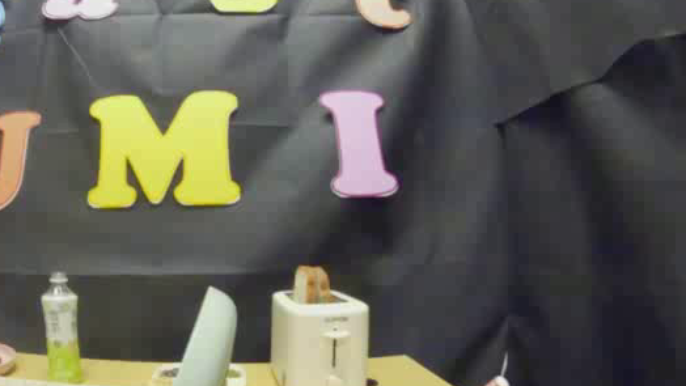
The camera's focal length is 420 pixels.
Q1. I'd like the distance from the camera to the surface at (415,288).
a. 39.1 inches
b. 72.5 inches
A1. a.

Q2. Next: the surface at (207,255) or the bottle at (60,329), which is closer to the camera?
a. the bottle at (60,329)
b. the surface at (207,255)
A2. a.

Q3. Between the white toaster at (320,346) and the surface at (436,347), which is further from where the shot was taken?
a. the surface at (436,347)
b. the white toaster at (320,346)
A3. a.

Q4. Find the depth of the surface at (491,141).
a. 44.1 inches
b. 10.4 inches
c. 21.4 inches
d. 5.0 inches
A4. a.

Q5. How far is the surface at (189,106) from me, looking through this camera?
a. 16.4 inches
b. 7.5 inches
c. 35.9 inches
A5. c.

